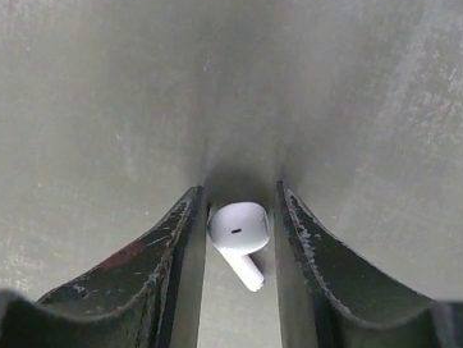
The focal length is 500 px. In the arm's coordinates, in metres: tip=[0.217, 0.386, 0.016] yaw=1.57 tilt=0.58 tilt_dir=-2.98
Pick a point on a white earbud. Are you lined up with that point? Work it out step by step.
White earbud: pixel (237, 229)
Spot straight below the gripper: (240, 196)
Gap right in the picture ≈ 0.000 m
Gap up in the picture ≈ -0.007 m
Picture right, in the arm's axes = (cos(yaw), sin(yaw)) = (cos(1.57), sin(1.57)) = (0.001, 1.000)
Picture up, in the arm's axes = (-sin(yaw), cos(yaw)) = (-1.000, 0.001)
Move = gap right × picture right + gap up × picture up = 0.000 × (0.001, 1.000) + (-0.007) × (-1.000, 0.001) = (0.007, 0.000) m
Target = tip + move = (0.217, 0.386) + (0.007, 0.000) = (0.224, 0.386) m
Distance to move = √(0.007² + 0.000²) = 0.007 m
Lined up (within 0.02 m)? 0.007 < 0.02, so yes
